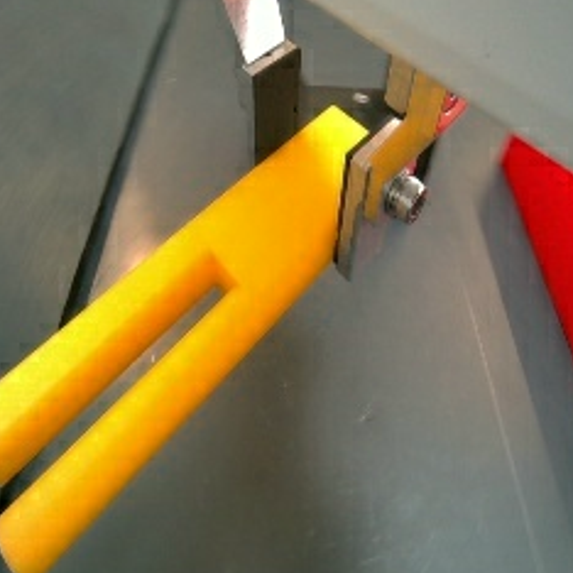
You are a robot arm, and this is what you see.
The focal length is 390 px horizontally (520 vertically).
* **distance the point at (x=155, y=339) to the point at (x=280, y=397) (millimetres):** 107
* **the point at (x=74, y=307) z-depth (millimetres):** 236
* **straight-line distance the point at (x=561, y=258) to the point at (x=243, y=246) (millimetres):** 223
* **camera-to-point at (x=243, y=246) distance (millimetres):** 123
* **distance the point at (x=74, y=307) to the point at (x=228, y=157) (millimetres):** 142
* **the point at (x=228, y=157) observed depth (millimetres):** 308
